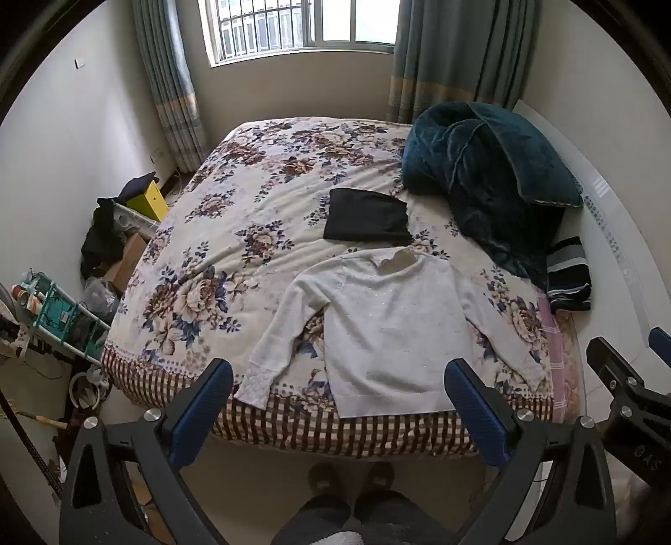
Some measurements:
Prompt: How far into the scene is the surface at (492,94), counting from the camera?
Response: roughly 110.8 centimeters

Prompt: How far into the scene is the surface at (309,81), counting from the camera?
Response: roughly 132.7 centimeters

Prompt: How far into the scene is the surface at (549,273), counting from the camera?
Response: roughly 77.1 centimeters

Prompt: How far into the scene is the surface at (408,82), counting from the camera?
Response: roughly 117.0 centimeters

